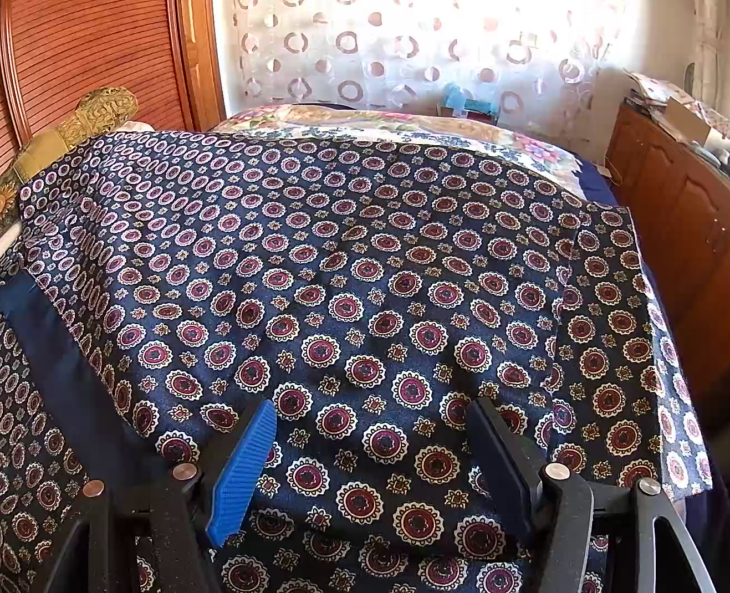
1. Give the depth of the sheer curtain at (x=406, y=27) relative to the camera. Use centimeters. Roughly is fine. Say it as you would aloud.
one hundred fifty centimetres
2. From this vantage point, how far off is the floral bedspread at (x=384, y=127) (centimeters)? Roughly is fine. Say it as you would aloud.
one hundred seventeen centimetres
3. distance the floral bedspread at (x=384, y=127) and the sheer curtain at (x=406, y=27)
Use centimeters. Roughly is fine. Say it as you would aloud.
ninety-six centimetres
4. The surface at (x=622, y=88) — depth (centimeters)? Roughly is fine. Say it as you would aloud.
one hundred thirty centimetres
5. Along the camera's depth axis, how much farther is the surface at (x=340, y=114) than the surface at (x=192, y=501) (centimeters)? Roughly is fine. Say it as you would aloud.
one hundred twenty-one centimetres
